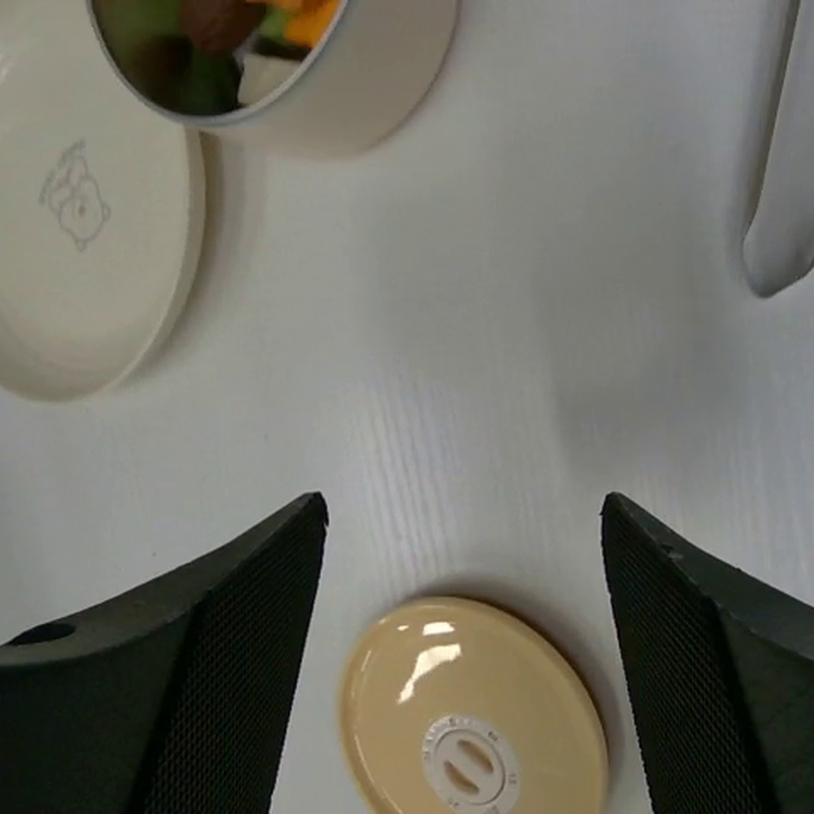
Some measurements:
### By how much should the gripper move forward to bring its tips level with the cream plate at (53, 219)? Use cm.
20.5 cm forward.

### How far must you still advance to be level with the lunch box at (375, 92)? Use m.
Something like 0.147 m.

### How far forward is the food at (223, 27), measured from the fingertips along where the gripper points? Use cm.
Around 18.4 cm to go.

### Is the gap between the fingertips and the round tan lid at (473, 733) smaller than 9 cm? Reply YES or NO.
NO

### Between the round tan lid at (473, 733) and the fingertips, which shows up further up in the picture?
The fingertips are further up in the picture.

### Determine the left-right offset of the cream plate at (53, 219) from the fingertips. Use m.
Best guess: 0.207 m left.

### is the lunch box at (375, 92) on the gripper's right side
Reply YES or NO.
NO

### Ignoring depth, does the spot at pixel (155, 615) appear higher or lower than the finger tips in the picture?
The spot at pixel (155, 615) is lower in the picture.

